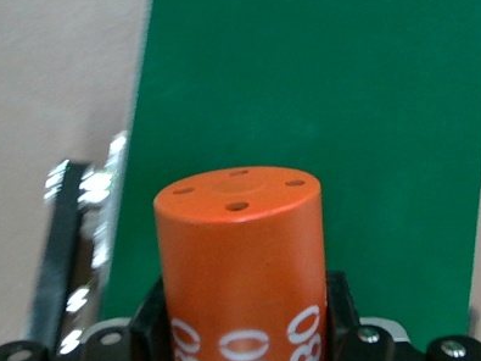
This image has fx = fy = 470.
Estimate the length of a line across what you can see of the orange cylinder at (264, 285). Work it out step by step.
Real size ≈ 4.2 cm
Edges: (164, 292), (323, 281)
Size in the image = √((323 - 164)² + (292 - 281)²) = 159 px
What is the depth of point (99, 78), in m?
0.234
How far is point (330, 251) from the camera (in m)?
0.184
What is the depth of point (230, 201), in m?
0.120
